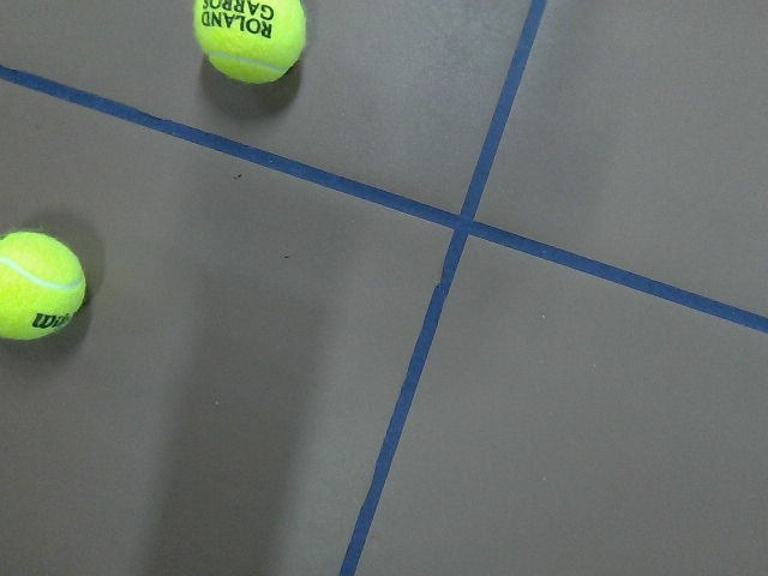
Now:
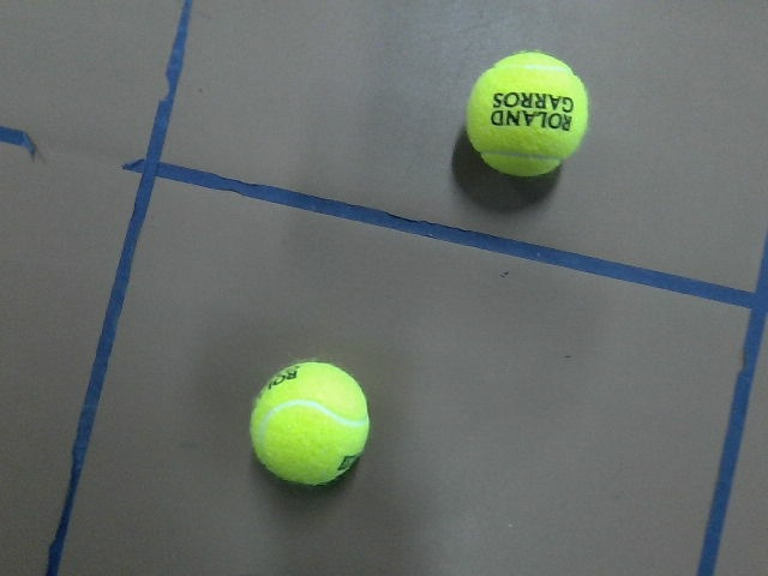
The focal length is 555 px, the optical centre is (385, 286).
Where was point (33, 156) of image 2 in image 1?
out of view
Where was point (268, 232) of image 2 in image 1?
[22, 115]
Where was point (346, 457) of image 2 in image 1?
[40, 315]
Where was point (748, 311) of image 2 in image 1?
[451, 231]
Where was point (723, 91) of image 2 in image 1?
[453, 30]
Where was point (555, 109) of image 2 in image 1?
[253, 15]
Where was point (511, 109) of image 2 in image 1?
[215, 11]
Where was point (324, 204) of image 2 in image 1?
[78, 95]
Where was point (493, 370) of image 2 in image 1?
[218, 263]
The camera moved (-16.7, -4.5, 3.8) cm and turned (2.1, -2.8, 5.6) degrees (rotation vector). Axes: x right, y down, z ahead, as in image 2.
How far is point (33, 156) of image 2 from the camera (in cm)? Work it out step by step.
In image 1: out of view, so can't triangulate
Estimated depth ≈ 37.4 cm
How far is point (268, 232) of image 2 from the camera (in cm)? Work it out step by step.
In image 1: (22, 115)
Lens distortion: small
Without the rotation = (22, 115) rotated by (-2.1, 2.8, -5.6) degrees = (49, 175)
Parallax in x = 49 − 268 = -219 px
Pixels from centre = 49 − 385 = -336 px
Depth = (focal length × move right − pixels from centre × move ahead) ÷ parallax = (555 × (-16.7) − (-336) × 3.8) ÷ (-219) = (-9268.5 − (-1276.8)) ÷ (-219) = -7991.7 ÷ (-219) = 36.5 cm
